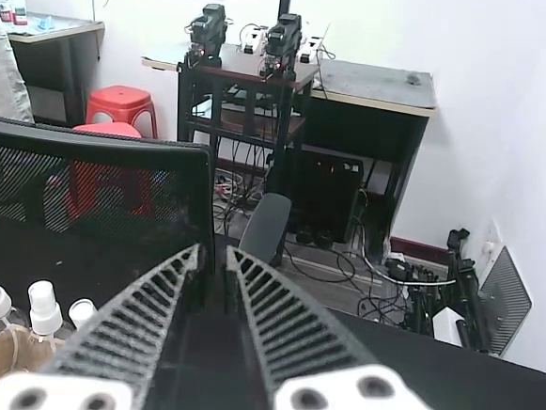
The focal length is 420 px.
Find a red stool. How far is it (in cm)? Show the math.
Pixel: (117, 103)
Edges: (89, 99), (155, 116)
Apparent size = √((155 − 89)² + (116 − 99)²) = 68 px
Real size ≈ 29.1 cm
Distance from the camera = focal length × real size ÷ apparent size = 420 × 29.1 ÷ 68 = 179.7 cm
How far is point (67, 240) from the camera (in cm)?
57.5
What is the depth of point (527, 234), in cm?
107.6
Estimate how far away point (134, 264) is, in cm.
54.4
